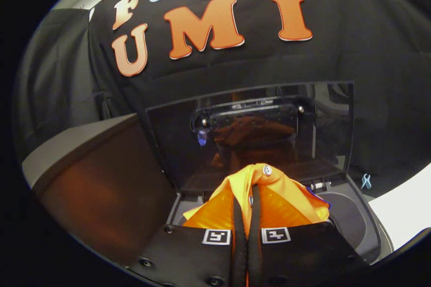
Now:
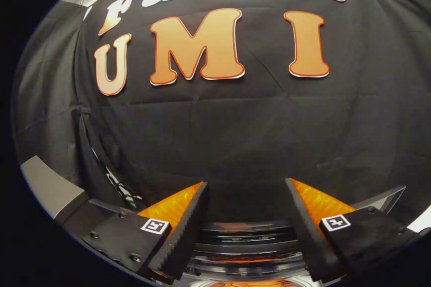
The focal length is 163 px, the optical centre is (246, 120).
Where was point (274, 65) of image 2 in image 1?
[267, 34]
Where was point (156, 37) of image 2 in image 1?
[170, 23]
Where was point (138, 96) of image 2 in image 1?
[159, 71]
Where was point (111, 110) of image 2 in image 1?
[134, 87]
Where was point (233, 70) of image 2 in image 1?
[235, 40]
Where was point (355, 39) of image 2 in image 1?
[332, 9]
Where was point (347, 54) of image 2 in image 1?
[326, 21]
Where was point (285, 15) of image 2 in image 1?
out of view
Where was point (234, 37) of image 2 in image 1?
[233, 16]
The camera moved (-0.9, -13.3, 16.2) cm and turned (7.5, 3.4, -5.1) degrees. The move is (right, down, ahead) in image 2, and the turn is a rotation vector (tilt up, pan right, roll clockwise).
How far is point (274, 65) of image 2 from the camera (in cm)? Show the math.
In image 1: (267, 34)
Lens distortion: too large to triangulate
Depth by eye ≈ 55.7 cm
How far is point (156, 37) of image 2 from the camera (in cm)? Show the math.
In image 1: (170, 23)
Lens distortion: too large to triangulate
Depth by eye ≈ 53.6 cm
